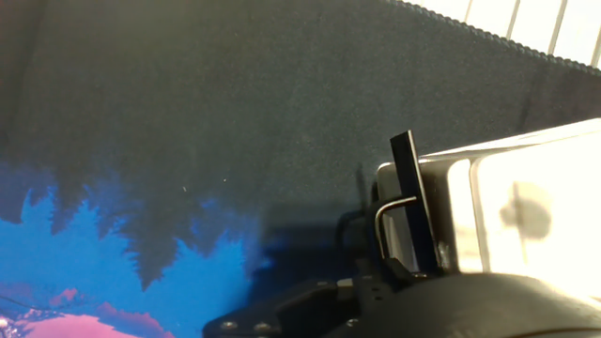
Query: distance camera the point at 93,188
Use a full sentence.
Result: In this image, the depth of the point at 93,188 is roughly 36.8 cm.
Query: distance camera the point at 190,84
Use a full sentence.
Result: In this image, the depth of the point at 190,84 is roughly 37.5 cm.
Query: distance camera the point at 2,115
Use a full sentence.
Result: In this image, the depth of the point at 2,115 is roughly 36.2 cm.
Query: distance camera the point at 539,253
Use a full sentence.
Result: In this image, the depth of the point at 539,253 is roughly 19.5 cm.
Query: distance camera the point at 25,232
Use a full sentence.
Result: In this image, the depth of the point at 25,232 is roughly 36.4 cm.
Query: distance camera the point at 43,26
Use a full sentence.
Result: In this image, the depth of the point at 43,26 is roughly 36.4 cm.
